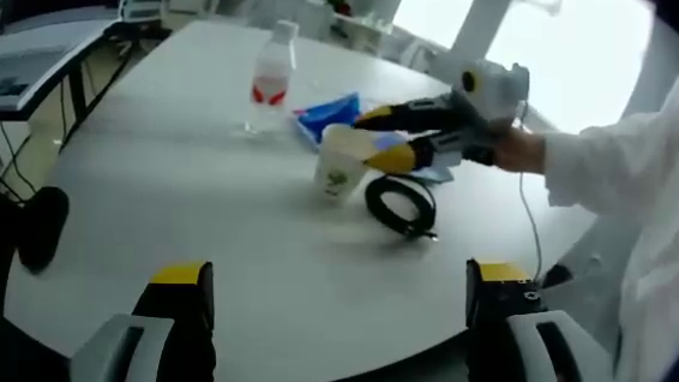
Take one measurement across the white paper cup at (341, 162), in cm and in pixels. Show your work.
Actual size ≈ 5.7 cm
Edges: (319, 155), (366, 171)
Size in the image = sqrt((366 - 319)^2 + (171 - 155)^2) = 50 px
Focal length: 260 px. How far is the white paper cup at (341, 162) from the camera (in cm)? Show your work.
Depth = focal length * actual size / size in the image = 260 * 5.7 / 50 = 29.6 cm
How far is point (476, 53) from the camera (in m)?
2.59
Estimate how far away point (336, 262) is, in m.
0.26
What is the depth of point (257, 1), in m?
1.21
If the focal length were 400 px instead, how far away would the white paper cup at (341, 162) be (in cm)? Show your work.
Depth = focal length * actual size / size in the image = 400 * 5.7 / 50 = 45.6 cm
